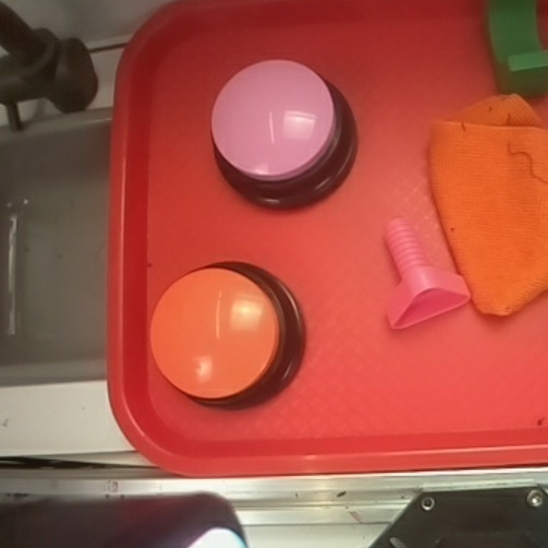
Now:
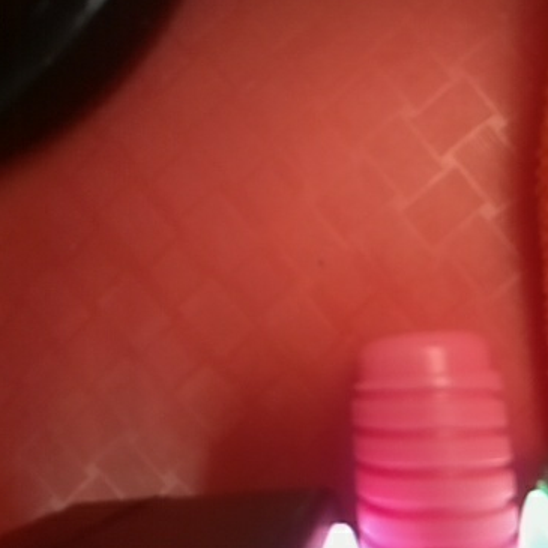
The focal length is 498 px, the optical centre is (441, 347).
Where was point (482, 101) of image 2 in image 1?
[420, 177]
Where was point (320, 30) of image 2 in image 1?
[384, 168]
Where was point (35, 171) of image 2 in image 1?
[324, 203]
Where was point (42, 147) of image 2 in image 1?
[326, 197]
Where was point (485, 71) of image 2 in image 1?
[420, 171]
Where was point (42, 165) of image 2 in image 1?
[326, 201]
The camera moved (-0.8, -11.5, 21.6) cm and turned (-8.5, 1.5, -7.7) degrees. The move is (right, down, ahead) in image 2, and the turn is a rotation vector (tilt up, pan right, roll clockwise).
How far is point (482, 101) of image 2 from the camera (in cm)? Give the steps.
Same point in image 1: (420, 177)
Lens distortion: small
Without the rotation = (420, 177) rotated by (8.5, -1.5, 7.7) degrees = (435, 87)
Parallax in x = 435 - 482 = -47 px
Pixels from centre = 435 - 441 = -6 px
Depth = (focal length · move right - pixels from centre · move ahead) / parallax = (498 · (-0.8) - (-6) · 21.6) / (-47) = (-398.4 - (-129.6)) / (-47) = -268.8 / (-47) = 5.7 cm
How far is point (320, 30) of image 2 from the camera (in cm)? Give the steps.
Same point in image 1: (384, 168)
Lens distortion: too large to triangulate
Estimated depth ≈ 6.1 cm
